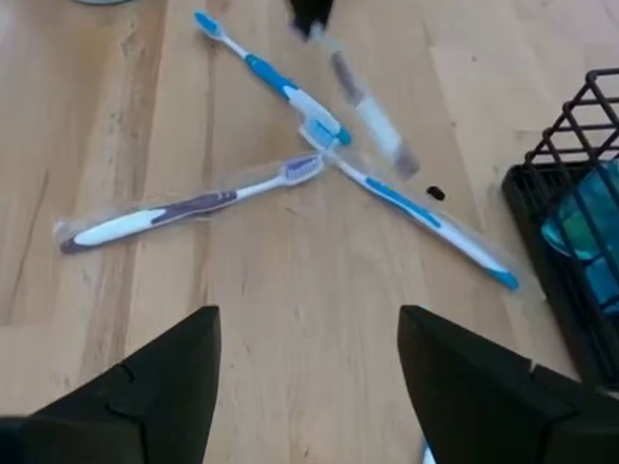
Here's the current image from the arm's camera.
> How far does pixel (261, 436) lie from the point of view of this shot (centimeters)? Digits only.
24.6
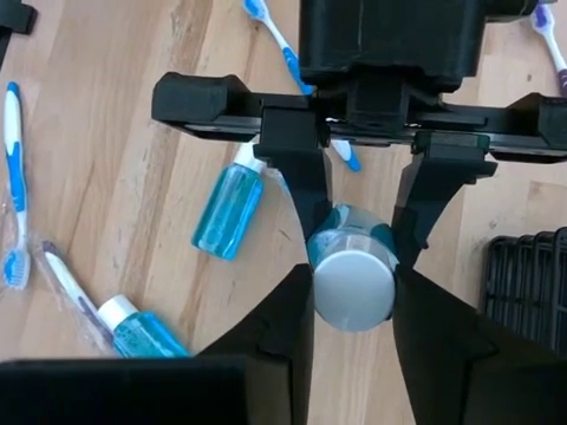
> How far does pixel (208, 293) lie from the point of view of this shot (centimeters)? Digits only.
30.1
